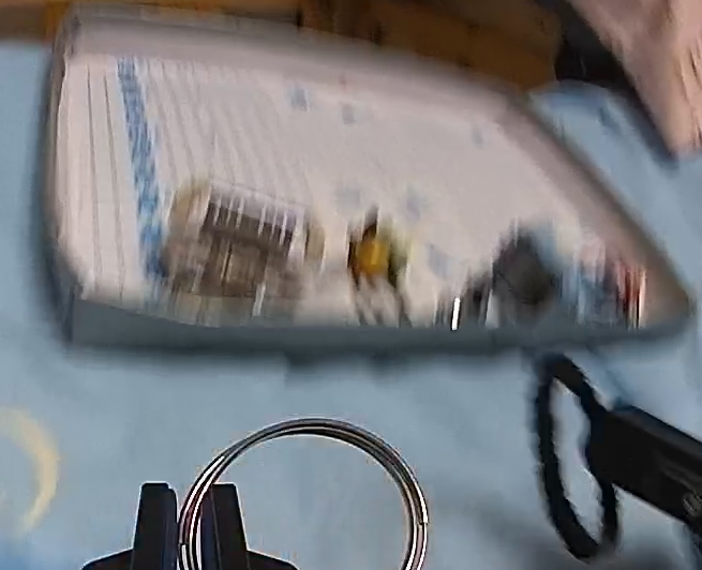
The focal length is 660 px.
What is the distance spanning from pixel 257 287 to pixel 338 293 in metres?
0.050

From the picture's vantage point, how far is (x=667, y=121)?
53.4cm

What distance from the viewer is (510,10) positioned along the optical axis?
855 mm

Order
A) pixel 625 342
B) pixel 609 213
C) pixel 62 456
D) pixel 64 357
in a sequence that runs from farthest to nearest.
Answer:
pixel 609 213, pixel 625 342, pixel 64 357, pixel 62 456

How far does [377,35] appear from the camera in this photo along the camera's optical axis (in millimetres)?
1138

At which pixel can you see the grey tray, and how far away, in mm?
[302, 334], 246 mm

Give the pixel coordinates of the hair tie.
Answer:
(549, 460)

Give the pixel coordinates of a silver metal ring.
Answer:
(400, 475)

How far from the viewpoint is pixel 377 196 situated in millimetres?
366

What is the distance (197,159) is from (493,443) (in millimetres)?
199

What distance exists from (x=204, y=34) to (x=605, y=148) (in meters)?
0.344

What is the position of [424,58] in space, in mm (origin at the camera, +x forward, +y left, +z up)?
(1028, -133, 363)

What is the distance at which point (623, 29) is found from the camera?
59.4 cm

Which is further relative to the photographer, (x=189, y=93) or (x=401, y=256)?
(x=189, y=93)

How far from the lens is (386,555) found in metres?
0.192

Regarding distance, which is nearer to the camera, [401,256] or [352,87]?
[401,256]

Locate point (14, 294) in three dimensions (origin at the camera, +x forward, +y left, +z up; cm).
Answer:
(22.2, 12.4, -0.2)

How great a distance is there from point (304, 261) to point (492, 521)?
12.1 cm

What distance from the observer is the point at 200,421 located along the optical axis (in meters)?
0.215

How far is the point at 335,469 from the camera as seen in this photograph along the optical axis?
21.8cm
